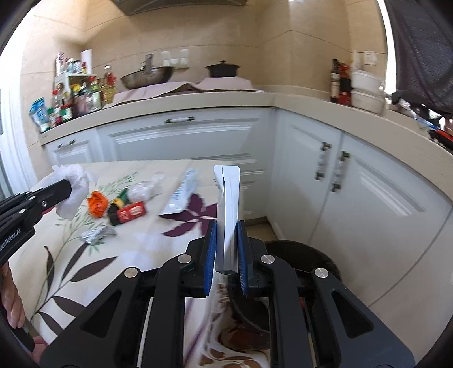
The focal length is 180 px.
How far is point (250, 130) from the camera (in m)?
0.733
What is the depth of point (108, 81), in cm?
72.1
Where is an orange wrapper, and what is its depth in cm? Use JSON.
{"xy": [97, 205], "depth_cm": 25.3}
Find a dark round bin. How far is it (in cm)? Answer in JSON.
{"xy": [306, 254], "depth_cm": 41.1}
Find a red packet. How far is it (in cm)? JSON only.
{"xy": [131, 212], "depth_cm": 25.5}
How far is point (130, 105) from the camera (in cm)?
56.2
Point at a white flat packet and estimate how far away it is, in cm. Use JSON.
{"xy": [228, 204], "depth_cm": 12.8}
